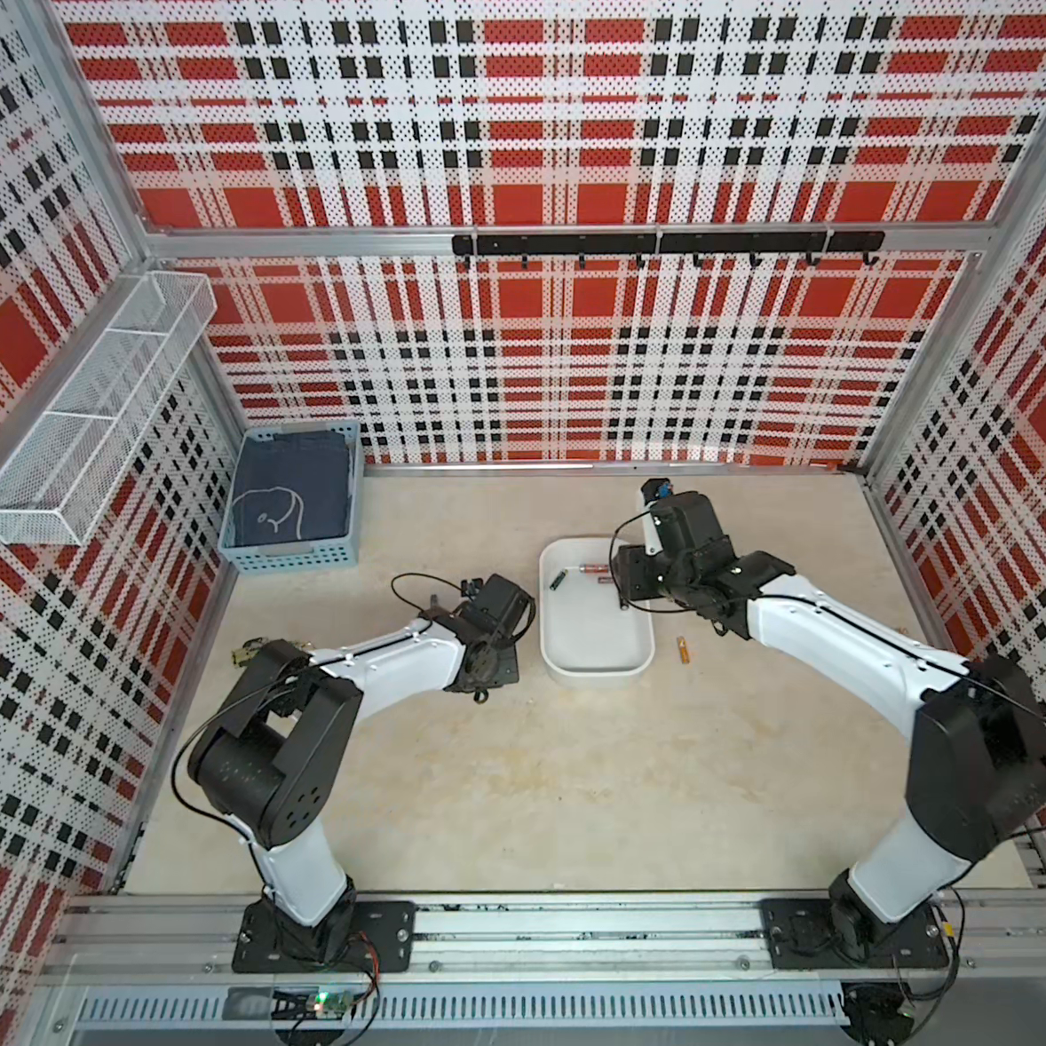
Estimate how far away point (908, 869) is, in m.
0.571
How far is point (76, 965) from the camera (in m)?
0.735
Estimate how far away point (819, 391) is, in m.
1.158
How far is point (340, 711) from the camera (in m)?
0.478
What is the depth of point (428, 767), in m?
0.883
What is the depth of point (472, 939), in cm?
76.1
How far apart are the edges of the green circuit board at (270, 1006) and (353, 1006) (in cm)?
11.6
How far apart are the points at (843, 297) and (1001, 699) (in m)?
0.752
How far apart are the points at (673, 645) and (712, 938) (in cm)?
38.0
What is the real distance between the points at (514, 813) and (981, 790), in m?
0.550
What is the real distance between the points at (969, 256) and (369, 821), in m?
1.154
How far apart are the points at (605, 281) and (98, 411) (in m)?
0.705
